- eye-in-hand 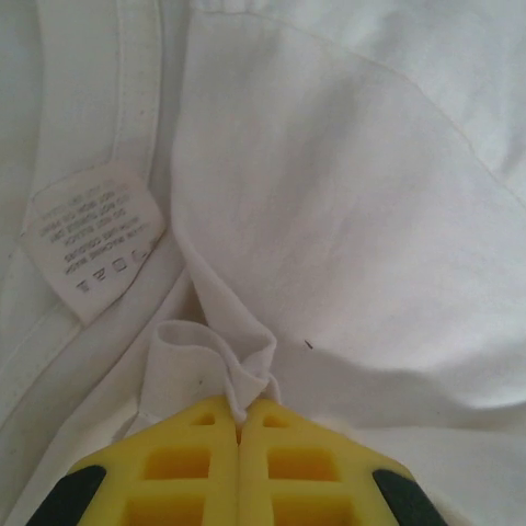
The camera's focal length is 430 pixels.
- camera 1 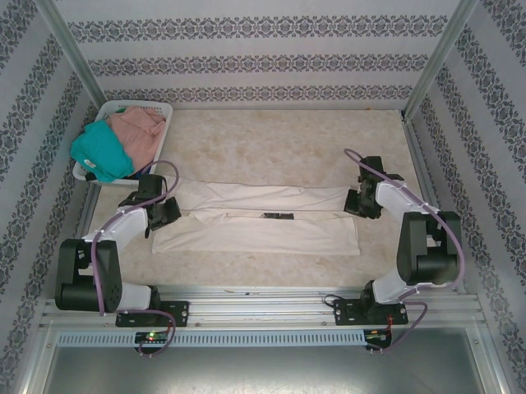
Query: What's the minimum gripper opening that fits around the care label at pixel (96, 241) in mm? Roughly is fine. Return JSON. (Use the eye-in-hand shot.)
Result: {"result_mm": 35}
